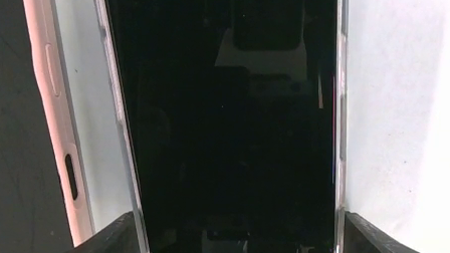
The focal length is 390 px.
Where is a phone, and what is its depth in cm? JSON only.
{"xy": [222, 33], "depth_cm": 11.9}
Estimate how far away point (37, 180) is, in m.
0.146
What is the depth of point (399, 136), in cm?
13.5
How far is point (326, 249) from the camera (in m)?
0.146
